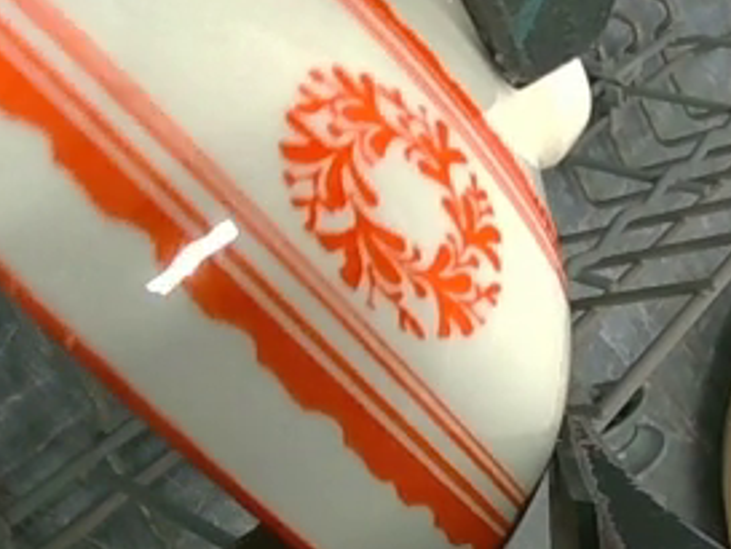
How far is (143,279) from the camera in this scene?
8.4 cm

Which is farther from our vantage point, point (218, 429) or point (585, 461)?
point (585, 461)

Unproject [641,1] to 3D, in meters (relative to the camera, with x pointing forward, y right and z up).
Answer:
(0.432, 0.116, 0.115)

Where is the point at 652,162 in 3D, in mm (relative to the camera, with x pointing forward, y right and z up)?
(423, 118, 46)

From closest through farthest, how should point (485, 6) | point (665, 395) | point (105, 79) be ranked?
point (105, 79) < point (485, 6) < point (665, 395)

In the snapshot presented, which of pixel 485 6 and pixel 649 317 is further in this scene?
pixel 649 317

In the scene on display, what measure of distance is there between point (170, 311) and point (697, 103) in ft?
1.296

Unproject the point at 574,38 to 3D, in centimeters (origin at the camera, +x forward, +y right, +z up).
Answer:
(11.5, 2.3, 2.6)

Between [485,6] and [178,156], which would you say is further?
[485,6]

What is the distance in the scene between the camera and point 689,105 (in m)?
0.438

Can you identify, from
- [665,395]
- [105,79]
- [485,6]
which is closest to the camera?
[105,79]

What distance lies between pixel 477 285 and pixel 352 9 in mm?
29

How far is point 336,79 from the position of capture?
95 millimetres

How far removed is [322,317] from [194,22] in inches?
1.05

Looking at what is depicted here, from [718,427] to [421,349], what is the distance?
368 mm

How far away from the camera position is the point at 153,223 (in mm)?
84

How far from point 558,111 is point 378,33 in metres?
0.031

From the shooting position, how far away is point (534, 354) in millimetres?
107

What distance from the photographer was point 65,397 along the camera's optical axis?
0.249m

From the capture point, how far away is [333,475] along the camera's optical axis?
0.298ft

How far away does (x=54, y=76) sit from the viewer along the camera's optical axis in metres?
0.084

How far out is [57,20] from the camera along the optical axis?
0.281 ft
